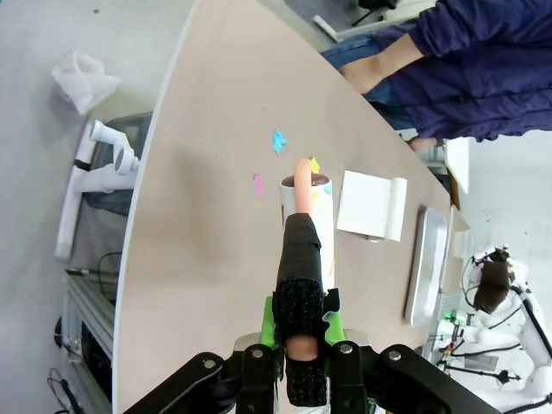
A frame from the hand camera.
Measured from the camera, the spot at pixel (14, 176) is 75 cm away.
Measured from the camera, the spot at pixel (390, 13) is 203 cm away.
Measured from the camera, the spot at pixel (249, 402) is 8 cm away.
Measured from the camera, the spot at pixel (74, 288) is 74 cm away.
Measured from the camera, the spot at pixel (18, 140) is 75 cm away.
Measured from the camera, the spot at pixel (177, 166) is 30 cm away.
